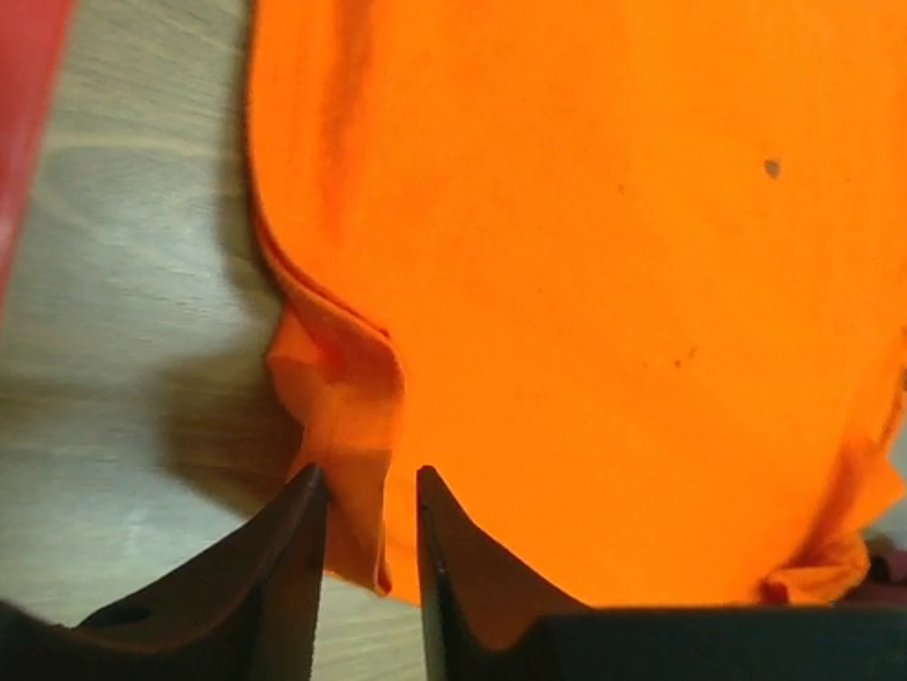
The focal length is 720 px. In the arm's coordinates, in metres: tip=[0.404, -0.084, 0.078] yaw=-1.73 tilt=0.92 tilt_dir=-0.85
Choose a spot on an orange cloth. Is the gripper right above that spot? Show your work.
Orange cloth: at (614, 212)
Where the gripper would land: (227, 422)
Offset right in the image ~ 0.167 m
Offset up in the image ~ 0.058 m
Image right, in the arm's axes = (cos(yaw), sin(yaw)) = (cos(-1.73), sin(-1.73)) = (-0.159, -0.987)
Image up, in the arm's axes = (-sin(yaw), cos(yaw)) = (0.987, -0.159)
Move = offset right * image right + offset up * image up = 0.167 * (-0.159, -0.987) + 0.058 * (0.987, -0.159) = (0.031, -0.174) m
Target = tip + move = (0.404, -0.084) + (0.031, -0.174) = (0.435, -0.258) m
Length of the move = sqrt(0.031**2 + (-0.174)**2) = 0.177 m
Lined up (within 0.02 m)? 0.177 >= 0.02, so no
